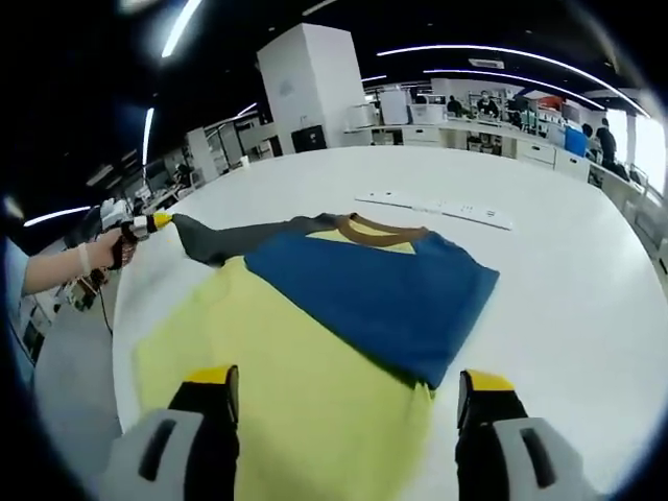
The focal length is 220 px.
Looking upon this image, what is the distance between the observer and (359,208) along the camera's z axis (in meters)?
0.393

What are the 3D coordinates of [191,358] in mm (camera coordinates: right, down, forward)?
(-171, 103, 187)

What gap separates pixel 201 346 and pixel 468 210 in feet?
1.411

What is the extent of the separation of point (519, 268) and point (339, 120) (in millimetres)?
2685

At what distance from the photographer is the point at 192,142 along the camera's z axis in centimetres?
394.0

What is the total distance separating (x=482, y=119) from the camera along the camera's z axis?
10.295 feet

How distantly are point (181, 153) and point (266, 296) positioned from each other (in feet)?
20.136

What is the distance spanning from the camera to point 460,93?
3.695 metres

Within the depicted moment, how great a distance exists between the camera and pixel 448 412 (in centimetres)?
11.8

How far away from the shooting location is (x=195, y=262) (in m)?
0.365

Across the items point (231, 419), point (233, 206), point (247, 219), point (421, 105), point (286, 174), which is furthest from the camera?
point (421, 105)

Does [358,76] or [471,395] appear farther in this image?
[358,76]

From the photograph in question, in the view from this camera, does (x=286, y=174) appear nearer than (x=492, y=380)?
No

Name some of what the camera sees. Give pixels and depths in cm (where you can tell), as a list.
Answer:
- dark grey sleeve (224, 238): 41.4 cm
- white strip (438, 207): 34.6 cm
- shirt (346, 303): 21.0 cm
- white table (564, 262)

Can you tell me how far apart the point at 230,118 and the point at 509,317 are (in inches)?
258.75

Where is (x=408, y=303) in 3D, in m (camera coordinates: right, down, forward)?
(0.058, 0.033, 0.193)

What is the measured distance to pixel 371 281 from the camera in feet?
0.740

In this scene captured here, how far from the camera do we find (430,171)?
0.510 meters
